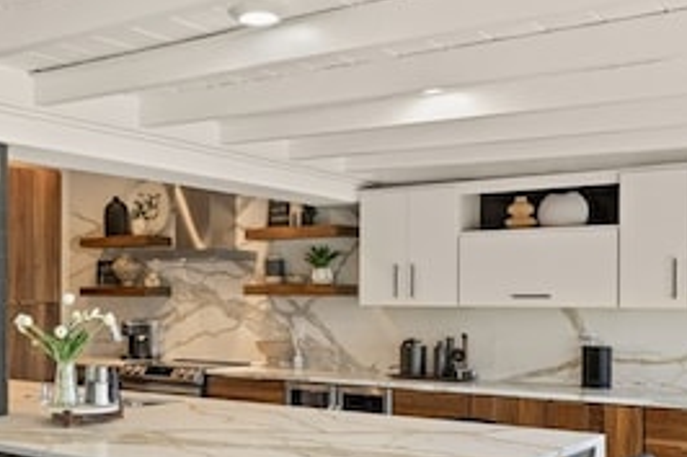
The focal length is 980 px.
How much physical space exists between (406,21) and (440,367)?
12.1ft

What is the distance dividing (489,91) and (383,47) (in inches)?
44.6

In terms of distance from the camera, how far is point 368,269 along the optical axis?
6.46 meters

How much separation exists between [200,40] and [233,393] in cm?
344

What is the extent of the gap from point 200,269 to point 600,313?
2.95m

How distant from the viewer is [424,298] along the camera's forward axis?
20.5 ft

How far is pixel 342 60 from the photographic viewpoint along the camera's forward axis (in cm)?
381

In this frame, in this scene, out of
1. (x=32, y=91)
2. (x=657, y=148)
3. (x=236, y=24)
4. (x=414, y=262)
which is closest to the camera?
(x=236, y=24)

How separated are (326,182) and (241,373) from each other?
1411 millimetres

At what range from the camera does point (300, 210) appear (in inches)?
274

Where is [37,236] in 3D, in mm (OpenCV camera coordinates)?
(-2334, 50, 7266)

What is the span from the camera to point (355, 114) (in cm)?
462

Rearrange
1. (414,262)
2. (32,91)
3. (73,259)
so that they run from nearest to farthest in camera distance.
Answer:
(32,91) → (414,262) → (73,259)

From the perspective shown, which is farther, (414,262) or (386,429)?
(414,262)

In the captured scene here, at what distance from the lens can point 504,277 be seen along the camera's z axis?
19.7 feet

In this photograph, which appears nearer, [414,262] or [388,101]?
[388,101]

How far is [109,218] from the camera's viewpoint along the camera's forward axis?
7.61 m

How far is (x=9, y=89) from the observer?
3968 mm

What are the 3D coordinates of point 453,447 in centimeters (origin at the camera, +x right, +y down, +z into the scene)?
(36, 73, 329)

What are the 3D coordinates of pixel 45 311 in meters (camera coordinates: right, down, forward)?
(-2.29, 0.63, 7.28)

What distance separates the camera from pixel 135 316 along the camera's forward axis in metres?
7.84

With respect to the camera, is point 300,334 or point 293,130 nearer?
point 293,130

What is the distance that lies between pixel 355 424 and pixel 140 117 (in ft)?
5.91
